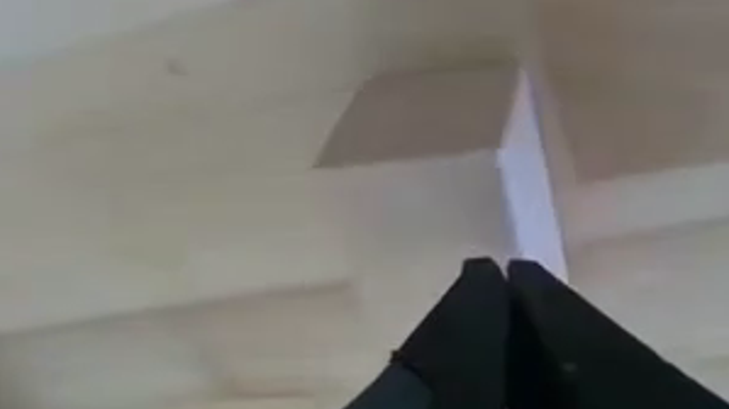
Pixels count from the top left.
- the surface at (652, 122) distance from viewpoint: 5.1 inches
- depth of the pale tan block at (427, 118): 4.8 inches
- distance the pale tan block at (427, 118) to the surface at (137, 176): 3.0 inches
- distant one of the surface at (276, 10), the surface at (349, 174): the surface at (276, 10)
